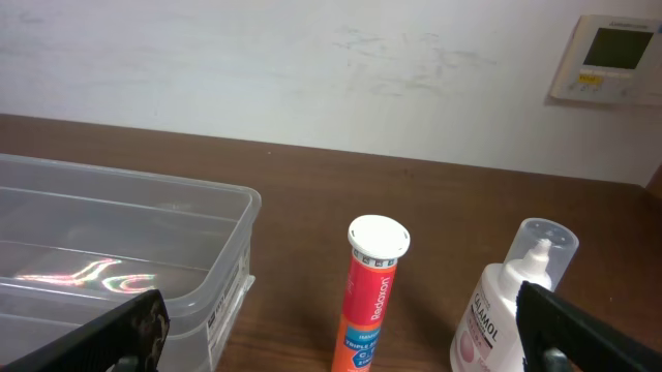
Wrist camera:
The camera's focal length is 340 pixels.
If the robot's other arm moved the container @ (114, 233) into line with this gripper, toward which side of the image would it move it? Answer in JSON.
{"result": "right"}
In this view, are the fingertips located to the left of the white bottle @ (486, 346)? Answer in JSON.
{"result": true}
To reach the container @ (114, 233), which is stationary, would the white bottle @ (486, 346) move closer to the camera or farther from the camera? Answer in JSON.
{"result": "farther"}
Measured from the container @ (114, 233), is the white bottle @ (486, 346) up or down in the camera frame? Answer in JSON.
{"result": "down"}
